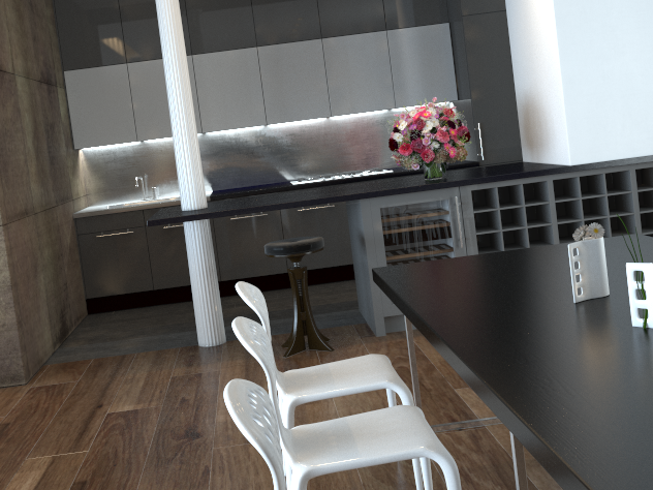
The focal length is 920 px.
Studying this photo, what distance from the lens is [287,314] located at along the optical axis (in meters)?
7.02

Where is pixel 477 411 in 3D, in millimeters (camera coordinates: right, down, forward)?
(687, 758, 4298)

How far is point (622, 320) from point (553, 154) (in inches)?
146

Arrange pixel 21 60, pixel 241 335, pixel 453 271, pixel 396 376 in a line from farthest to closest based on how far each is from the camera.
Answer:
1. pixel 21 60
2. pixel 453 271
3. pixel 396 376
4. pixel 241 335

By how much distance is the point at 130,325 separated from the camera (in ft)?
24.1

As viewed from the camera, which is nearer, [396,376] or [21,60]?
[396,376]

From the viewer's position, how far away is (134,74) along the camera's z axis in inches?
323

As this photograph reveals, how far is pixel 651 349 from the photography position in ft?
7.65

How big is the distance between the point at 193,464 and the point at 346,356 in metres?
1.73

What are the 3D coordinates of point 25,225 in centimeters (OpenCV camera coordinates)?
(-207, -13, 617)

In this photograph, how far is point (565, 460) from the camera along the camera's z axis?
169 cm

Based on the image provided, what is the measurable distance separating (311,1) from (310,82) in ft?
2.41

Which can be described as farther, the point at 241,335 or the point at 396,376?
the point at 396,376

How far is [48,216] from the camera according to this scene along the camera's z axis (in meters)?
6.90

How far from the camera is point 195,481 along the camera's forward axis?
381cm

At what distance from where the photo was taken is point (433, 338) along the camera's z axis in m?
2.81

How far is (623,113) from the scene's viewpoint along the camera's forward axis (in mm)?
5910

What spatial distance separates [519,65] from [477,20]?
5.01 feet

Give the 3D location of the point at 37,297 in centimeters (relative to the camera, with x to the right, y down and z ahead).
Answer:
(-201, 37, 629)

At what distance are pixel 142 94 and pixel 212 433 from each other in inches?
181

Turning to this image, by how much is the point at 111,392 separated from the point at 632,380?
382 cm

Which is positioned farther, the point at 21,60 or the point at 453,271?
the point at 21,60

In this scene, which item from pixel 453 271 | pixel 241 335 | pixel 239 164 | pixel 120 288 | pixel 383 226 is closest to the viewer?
pixel 241 335
